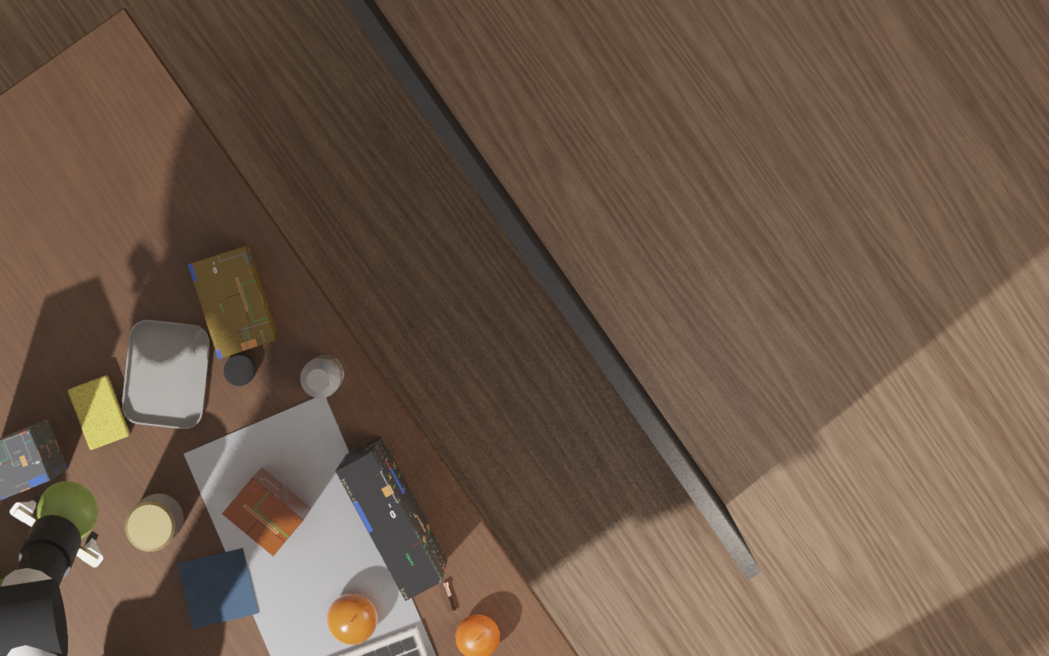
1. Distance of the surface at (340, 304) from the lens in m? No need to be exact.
I'd estimate 5.5 m.
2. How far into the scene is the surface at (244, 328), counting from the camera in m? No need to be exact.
Close to 4.8 m.
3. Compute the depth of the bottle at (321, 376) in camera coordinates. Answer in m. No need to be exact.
About 4.7 m from the camera.
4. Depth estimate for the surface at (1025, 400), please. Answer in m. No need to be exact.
5.5 m or so.
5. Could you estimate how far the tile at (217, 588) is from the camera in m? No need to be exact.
Roughly 4.9 m from the viewpoint.
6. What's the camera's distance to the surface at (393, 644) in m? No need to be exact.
The surface at (393, 644) sits about 4.9 m away.
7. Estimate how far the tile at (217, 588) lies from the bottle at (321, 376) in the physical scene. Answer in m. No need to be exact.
They're about 0.4 m apart.
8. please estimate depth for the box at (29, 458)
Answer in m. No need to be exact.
The depth is 4.7 m.
